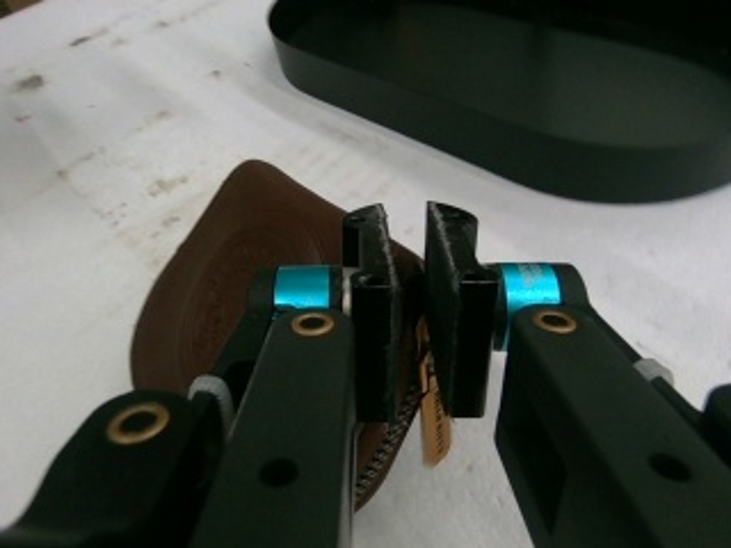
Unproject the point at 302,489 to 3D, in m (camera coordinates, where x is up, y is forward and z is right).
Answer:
(-0.021, 0.047, -0.006)

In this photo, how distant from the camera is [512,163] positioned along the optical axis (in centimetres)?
21.5

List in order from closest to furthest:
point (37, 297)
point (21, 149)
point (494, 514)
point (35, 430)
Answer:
1. point (494, 514)
2. point (35, 430)
3. point (37, 297)
4. point (21, 149)

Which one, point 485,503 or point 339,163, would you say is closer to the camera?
point 485,503

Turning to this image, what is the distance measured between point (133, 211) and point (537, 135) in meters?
0.196

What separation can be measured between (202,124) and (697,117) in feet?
0.861

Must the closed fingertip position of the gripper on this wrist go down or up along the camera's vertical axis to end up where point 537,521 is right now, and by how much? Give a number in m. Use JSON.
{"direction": "down", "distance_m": 0.028}

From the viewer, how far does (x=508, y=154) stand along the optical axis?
0.701ft

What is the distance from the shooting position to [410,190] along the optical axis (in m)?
0.230

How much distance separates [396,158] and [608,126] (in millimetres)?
103

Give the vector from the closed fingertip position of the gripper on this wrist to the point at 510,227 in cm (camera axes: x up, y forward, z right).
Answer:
(2.6, 9.4, 5.2)

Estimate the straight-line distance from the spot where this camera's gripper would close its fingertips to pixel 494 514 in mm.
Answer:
72

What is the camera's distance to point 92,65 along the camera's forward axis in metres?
0.378

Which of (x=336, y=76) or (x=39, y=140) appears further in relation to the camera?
(x=39, y=140)

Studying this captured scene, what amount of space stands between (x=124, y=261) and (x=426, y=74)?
0.196m

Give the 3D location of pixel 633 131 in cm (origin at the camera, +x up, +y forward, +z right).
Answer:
(6.7, 23.3, 12.7)

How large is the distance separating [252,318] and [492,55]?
0.269m

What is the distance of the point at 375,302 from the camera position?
0.277 feet

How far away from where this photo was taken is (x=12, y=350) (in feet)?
0.676

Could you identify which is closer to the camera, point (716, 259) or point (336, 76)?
point (716, 259)

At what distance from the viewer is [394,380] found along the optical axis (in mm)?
92

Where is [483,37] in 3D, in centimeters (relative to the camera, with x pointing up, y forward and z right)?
(14.9, 31.1, 7.4)

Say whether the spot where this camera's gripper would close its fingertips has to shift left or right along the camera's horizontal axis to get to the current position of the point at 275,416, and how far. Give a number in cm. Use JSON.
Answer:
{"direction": "left", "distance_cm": 1.9}

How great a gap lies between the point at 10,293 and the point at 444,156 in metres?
0.214

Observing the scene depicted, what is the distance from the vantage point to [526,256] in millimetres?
195

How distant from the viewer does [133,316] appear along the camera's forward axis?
0.680ft

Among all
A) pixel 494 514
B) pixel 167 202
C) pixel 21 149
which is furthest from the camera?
pixel 21 149
